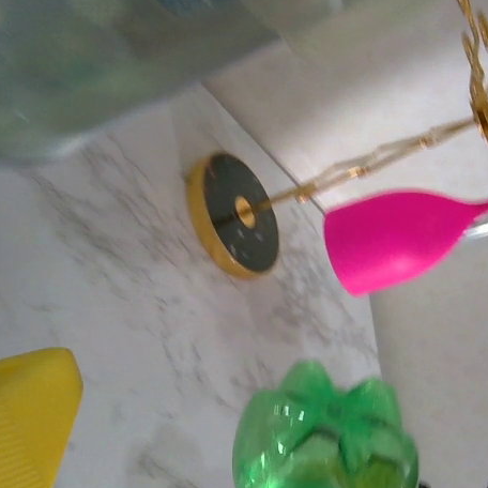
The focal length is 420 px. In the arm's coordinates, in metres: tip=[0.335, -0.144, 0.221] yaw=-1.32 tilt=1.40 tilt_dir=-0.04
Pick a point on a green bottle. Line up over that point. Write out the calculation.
Green bottle: at (314, 441)
Going straight down, the gripper lands: left of the picture
Gap right in the picture ≈ 0.046 m
Gap up in the picture ≈ -0.001 m
Picture right, in the arm's axes = (cos(yaw), sin(yaw)) = (cos(-1.32), sin(-1.32)) = (0.248, -0.969)
Picture up, in the arm's axes = (-sin(yaw), cos(yaw)) = (0.969, 0.248)
Move = gap right × picture right + gap up × picture up = 0.046 × (0.248, -0.969) + (-0.001) × (0.969, 0.248) = (0.010, -0.045) m
Goal = tip + move = (0.335, -0.144) + (0.010, -0.045) = (0.345, -0.189) m
Distance to move = √(0.010² + (-0.045)²) = 0.046 m
Lined up already (within 0.02 m)? 0.046 ≥ 0.02, so no
